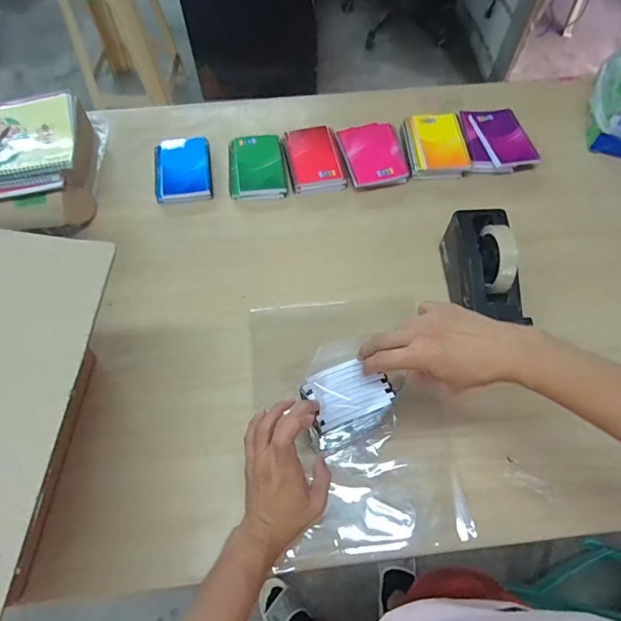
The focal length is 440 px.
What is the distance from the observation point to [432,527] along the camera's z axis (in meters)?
0.530

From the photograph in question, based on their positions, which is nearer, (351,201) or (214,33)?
(351,201)

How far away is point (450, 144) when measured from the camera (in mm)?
810

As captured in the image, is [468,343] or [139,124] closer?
[468,343]

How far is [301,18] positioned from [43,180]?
6.530 feet

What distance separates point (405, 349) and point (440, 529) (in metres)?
0.277

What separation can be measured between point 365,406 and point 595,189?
0.635m

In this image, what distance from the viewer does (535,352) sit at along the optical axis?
1.197 feet

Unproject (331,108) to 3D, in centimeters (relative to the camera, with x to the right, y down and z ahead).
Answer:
(4.4, -41.2, 88.7)

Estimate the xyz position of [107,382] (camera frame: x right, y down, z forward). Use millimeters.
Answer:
(-288, 103, 618)

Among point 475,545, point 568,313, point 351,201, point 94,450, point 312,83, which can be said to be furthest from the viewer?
point 312,83

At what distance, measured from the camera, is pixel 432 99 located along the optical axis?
89.9cm

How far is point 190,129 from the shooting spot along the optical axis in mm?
861

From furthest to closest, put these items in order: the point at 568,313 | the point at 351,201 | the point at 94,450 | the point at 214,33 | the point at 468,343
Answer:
the point at 214,33
the point at 351,201
the point at 568,313
the point at 94,450
the point at 468,343

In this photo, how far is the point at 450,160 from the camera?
0.798 m

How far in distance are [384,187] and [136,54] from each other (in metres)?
1.882

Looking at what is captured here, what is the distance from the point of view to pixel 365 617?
4.066ft

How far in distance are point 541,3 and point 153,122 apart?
7.273 ft

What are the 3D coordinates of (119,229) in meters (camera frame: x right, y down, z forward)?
(-0.326, -0.139, 0.745)

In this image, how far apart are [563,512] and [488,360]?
0.964 ft

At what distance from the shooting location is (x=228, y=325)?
0.656 m

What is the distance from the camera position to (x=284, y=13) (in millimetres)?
2190

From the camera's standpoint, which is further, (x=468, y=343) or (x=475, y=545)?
(x=475, y=545)
